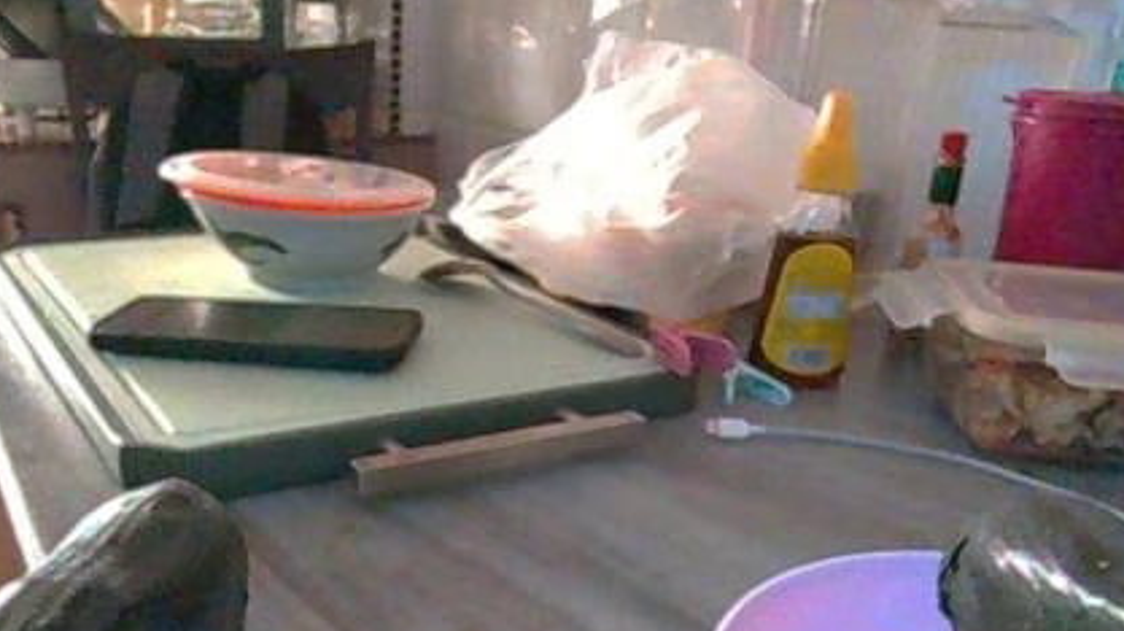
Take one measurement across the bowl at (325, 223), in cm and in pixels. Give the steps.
True size ≈ 12.4 cm
Edge pixels: (194, 211), (411, 231)
Apparent size = sqrt((411 - 194)^2 + (231 - 211)^2) = 218 px
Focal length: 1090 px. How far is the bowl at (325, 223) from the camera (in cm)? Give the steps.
Distance from the camera = focal length * true size / apparent size = 1090 * 12.4 / 218 = 62.0 cm
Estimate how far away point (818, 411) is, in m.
0.549
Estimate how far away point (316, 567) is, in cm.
37.9
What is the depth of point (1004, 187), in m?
0.653
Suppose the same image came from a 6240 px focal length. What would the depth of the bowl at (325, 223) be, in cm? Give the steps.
Distance from the camera = focal length * true size / apparent size = 6240 * 12.4 / 218 = 354.9 cm
